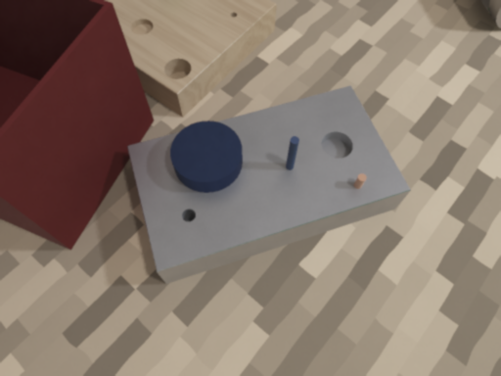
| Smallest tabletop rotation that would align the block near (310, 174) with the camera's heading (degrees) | 71 |
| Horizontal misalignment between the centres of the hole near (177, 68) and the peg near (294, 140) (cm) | 12 |
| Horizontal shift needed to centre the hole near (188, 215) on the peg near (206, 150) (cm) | 4 |
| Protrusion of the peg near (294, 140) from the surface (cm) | 3 |
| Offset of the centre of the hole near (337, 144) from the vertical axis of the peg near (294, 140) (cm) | 4 |
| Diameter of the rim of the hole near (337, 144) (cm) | 2 |
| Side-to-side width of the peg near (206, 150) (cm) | 5 |
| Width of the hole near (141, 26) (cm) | 2 |
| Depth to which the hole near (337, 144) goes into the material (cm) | 1 |
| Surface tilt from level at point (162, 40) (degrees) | 0 |
